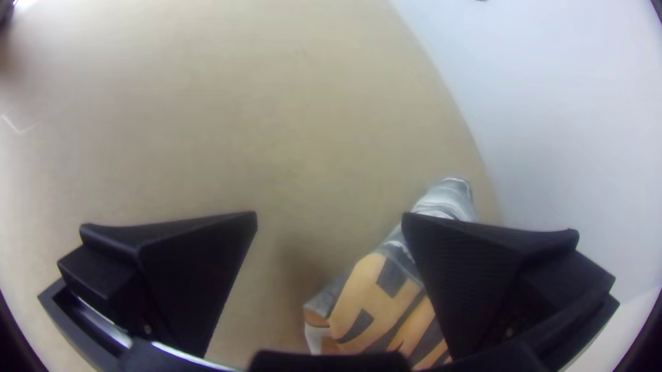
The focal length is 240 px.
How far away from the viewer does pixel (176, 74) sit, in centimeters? 13 cm
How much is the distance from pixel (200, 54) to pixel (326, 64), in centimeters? 12 cm
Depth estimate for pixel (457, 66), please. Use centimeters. 53 cm
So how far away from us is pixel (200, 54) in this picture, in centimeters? 14 cm
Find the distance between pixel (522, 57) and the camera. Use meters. 0.40 m
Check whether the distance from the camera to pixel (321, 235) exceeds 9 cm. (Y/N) Y
